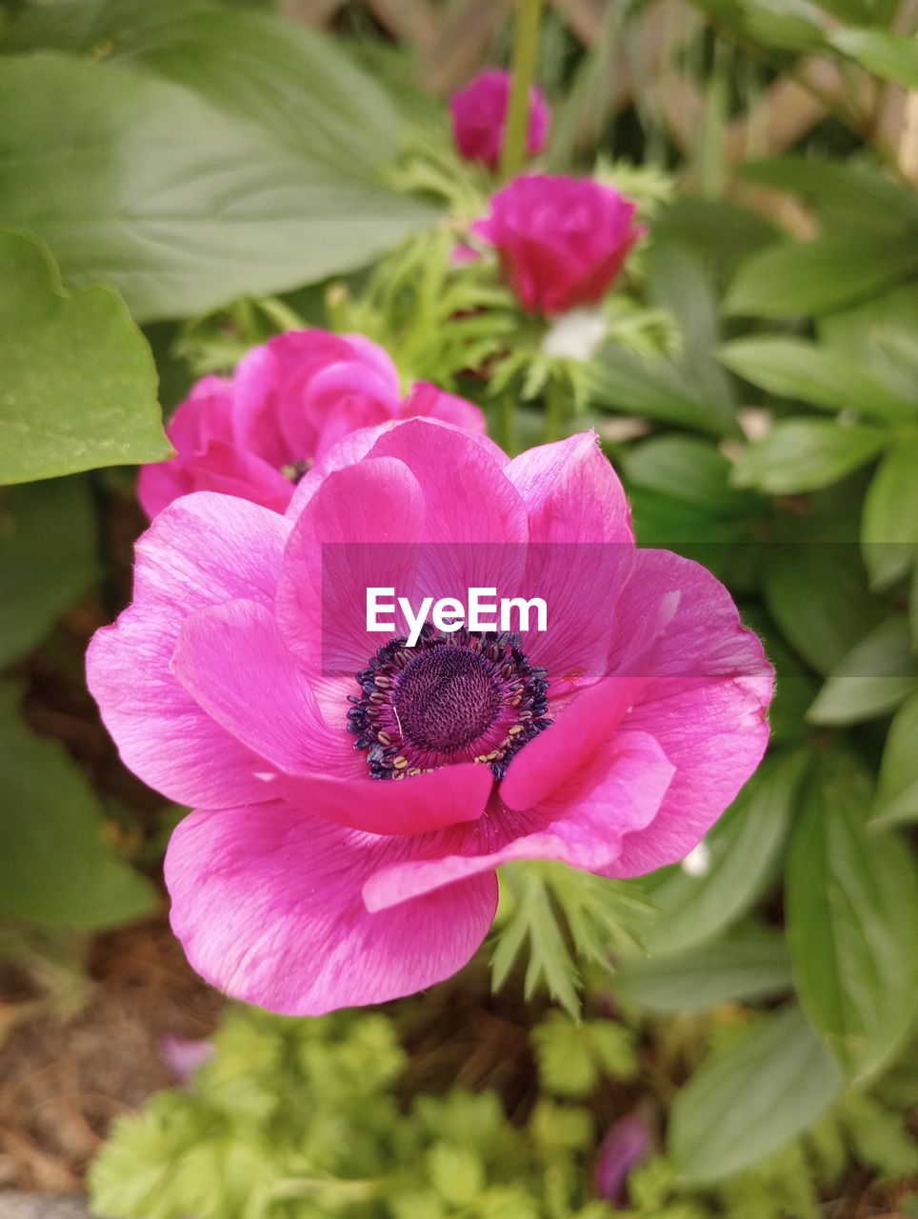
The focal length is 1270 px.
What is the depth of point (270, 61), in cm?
26.7
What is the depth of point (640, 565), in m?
0.136
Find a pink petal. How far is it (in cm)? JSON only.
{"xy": [309, 912], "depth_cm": 12.9}
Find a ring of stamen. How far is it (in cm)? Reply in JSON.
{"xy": [448, 704], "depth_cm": 15.4}
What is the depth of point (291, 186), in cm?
21.9
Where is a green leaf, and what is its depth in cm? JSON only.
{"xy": [729, 863], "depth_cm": 23.2}
